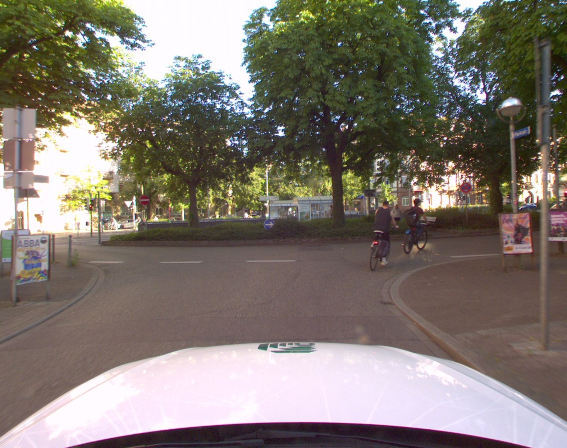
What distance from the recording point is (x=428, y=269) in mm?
8264

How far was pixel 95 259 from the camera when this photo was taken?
1372cm

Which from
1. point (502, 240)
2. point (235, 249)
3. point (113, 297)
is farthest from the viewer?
point (235, 249)

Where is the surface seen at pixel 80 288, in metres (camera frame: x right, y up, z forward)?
(-4.58, -1.42, 7.88)

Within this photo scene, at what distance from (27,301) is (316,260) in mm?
6905

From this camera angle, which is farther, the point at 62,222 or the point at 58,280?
the point at 62,222

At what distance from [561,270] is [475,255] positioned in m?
3.27

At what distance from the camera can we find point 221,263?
1055 centimetres

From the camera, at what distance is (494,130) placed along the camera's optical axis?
20.7m

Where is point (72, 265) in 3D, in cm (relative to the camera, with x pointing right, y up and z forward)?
(-682, -130, 1124)

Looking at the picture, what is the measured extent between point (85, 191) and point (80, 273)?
4489 centimetres

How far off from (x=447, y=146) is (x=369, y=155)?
291 inches

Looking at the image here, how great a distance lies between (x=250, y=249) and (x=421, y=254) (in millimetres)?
6816

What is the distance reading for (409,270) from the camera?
8.31 m

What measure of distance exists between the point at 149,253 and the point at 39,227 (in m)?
40.3

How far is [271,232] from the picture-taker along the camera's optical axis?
17694 mm

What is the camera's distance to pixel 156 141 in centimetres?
2215

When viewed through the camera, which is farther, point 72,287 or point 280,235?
point 280,235

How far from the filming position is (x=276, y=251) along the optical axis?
43.4 ft

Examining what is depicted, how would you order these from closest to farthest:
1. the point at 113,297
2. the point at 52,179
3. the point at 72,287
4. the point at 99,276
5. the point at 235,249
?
1. the point at 113,297
2. the point at 72,287
3. the point at 99,276
4. the point at 235,249
5. the point at 52,179

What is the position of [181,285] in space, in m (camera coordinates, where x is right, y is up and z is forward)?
(-2.24, -1.31, 7.64)

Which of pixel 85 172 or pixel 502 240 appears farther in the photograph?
pixel 85 172

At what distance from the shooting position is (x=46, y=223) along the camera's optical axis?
4649 cm
